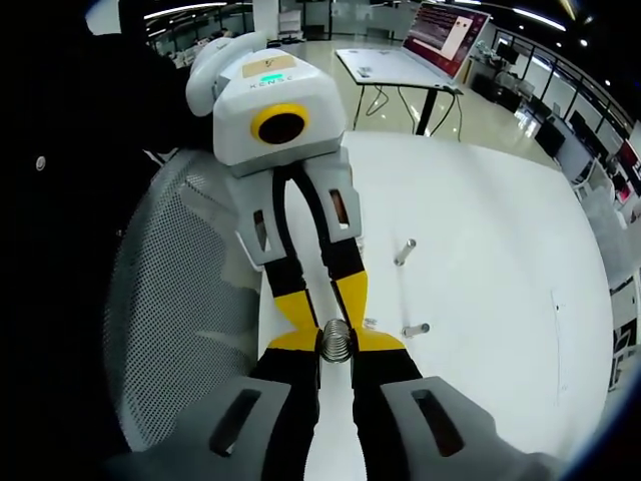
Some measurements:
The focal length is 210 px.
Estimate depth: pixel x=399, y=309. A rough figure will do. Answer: About 0.26 metres.
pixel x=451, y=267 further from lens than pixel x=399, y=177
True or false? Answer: false
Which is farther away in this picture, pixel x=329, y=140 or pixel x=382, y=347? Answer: Farther: pixel x=329, y=140
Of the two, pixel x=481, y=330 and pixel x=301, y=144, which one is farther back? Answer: That's pixel x=481, y=330.
